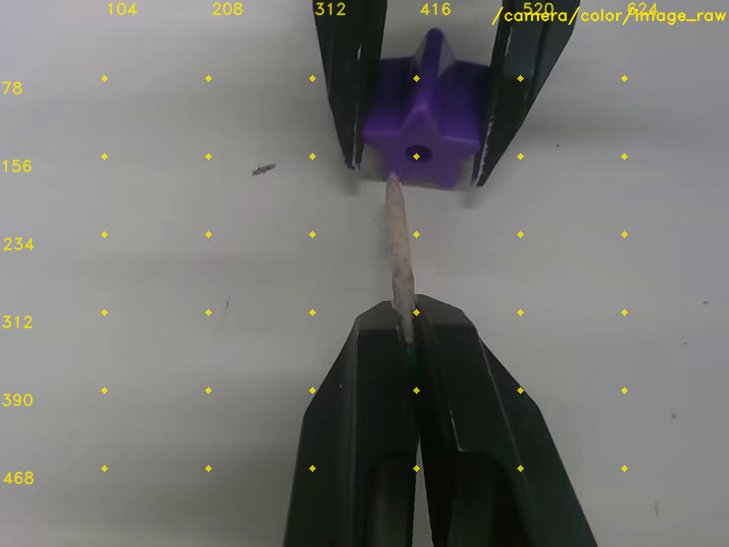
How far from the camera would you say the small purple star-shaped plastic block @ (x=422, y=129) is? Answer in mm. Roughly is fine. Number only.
111
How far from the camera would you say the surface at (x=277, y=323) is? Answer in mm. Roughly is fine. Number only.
116
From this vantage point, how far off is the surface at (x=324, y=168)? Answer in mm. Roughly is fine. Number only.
135
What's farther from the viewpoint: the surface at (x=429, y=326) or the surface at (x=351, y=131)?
surface at (x=351, y=131)
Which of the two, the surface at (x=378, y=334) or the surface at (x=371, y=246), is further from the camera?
surface at (x=371, y=246)
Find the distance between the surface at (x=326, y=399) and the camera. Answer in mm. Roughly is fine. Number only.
68
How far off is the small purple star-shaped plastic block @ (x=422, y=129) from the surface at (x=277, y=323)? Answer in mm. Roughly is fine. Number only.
61
